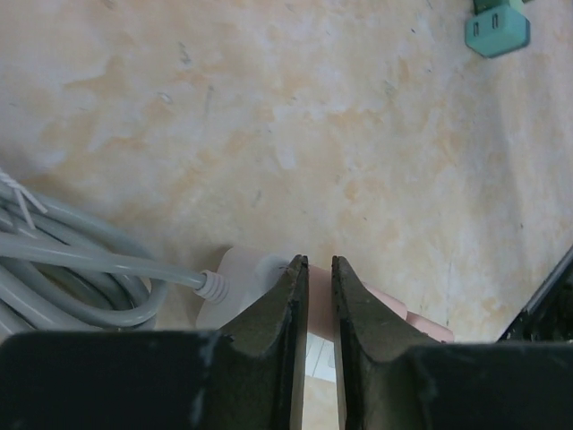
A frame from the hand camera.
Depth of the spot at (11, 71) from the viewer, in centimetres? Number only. 16
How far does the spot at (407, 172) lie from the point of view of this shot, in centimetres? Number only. 29
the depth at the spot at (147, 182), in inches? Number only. 7
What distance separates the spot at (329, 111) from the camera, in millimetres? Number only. 250
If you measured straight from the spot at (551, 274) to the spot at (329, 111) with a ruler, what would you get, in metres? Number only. 0.39
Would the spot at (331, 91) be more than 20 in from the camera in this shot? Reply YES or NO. NO
